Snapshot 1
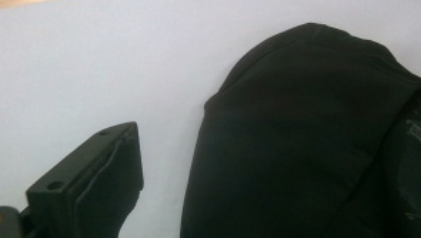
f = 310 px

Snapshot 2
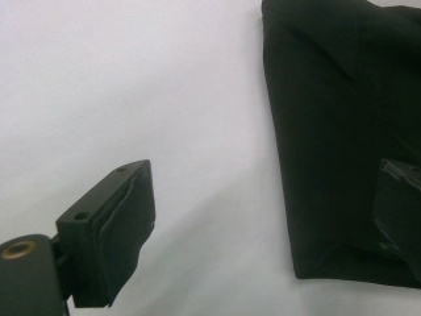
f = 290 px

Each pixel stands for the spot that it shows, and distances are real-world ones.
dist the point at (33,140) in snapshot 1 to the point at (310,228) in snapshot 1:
0.180 m
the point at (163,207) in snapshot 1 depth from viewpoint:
0.184 m
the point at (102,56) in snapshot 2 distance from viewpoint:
0.186 m
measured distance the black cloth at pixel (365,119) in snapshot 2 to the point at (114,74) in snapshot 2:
0.161 m
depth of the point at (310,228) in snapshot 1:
0.134 m
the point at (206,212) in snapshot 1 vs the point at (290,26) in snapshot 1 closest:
the point at (206,212) in snapshot 1
